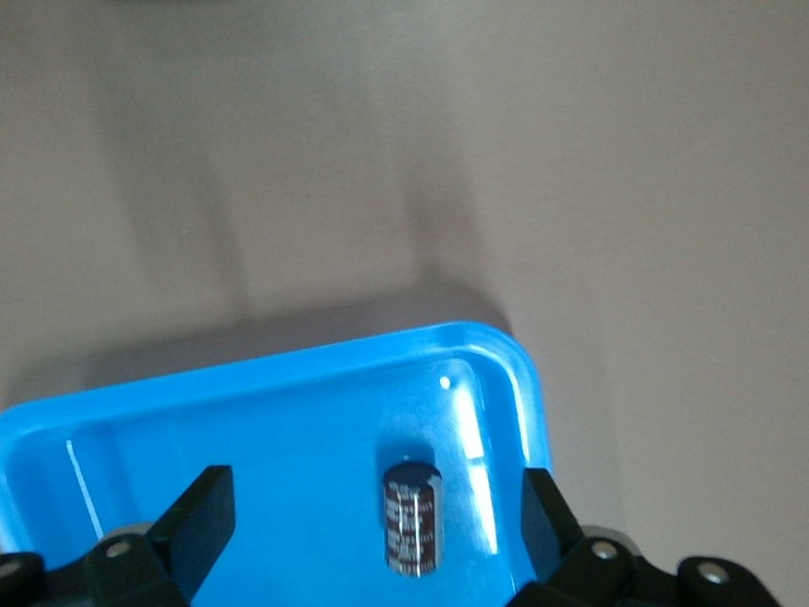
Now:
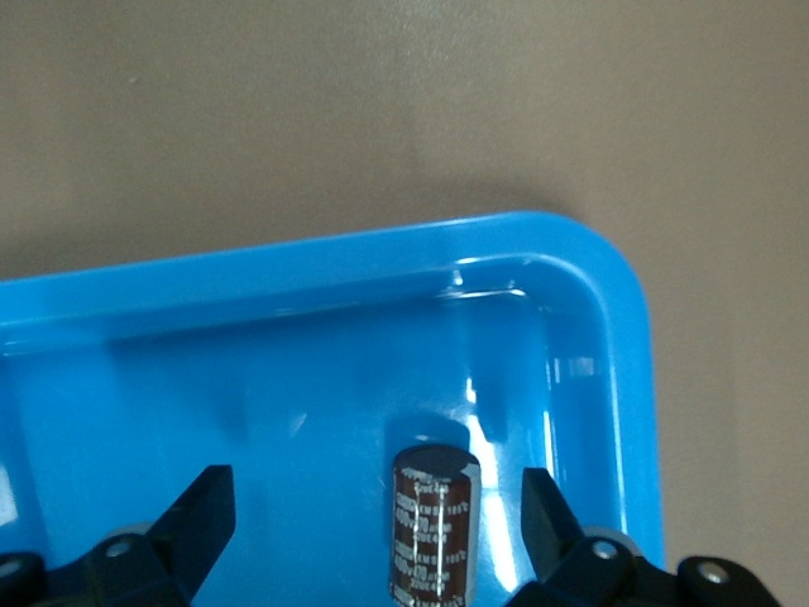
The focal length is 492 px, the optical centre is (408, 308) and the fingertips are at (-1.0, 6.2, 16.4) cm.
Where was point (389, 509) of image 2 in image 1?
[382, 506]
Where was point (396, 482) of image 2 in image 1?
[385, 491]
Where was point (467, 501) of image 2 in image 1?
[432, 502]
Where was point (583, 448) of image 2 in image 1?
[507, 461]
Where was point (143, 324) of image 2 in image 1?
[193, 404]
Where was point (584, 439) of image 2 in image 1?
[507, 456]
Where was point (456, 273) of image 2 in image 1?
[416, 358]
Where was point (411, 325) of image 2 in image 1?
[388, 385]
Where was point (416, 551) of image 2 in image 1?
[401, 535]
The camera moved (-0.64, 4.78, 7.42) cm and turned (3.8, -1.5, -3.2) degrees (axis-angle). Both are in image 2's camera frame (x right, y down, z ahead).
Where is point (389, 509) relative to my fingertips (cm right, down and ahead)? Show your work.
Match in image 1: (382, 506)
Lens distortion: small
Corrected for the turn = (382, 506) rotated by (-3.8, 1.5, 3.2) degrees = (382, 543)
Shift in y = 543 - 509 = 34 px
Pixels from centre = 543 - 308 = 235 px
Depth = (focal length * move down - pixels from centre * move ahead) / shift = (492 * 4.78 - 235 * 7.42) / 34 = (2351.76 - 1743.7) / 34 = 608.06 / 34 = 17.9 cm
Right of the camera = (x - centre x) * depth / focal length = (389 - 408) * 17.9 / 492 = -0.7 cm
Down from the camera = (y - centre y) * depth / focal length = (509 - 308) * 17.9 / 492 = 7.3 cm
Offset = (right, down, depth) - fingertips = (-0.7, 7.3, 17.9) - (-1.0, 6.2, 16.4) = (0.3, 1.1, 1.5) cm
Is that point where the fingertips would close? maybe
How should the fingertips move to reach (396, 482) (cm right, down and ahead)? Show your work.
Match in image 1: (385, 491)
Lens distortion: small
Corrected for the turn = (385, 491) rotated by (-3.8, 1.5, 3.2) degrees = (386, 528)
Shift in y = 528 - 482 = 46 px
Pixels from centre = 528 - 308 = 220 px
Depth = (focal length * move down - pixels from centre * move ahead) / shift = (492 * 4.78 - 220 * 7.42) / 46 = (2351.76 - 1632.4) / 46 = 719.36 / 46 = 15.6 cm
Right of the camera = (x - centre x) * depth / focal length = (396 - 408) * 15.6 / 492 = -0.4 cm
Down from the camera = (y - centre y) * depth / focal length = (482 - 308) * 15.6 / 492 = 5.5 cm
Offset = (right, down, depth) - fingertips = (-0.4, 5.5, 15.6) - (-1.0, 6.2, 16.4) = (0.6, -0.7, -0.8) cm
Is that point where the fingertips would close? yes
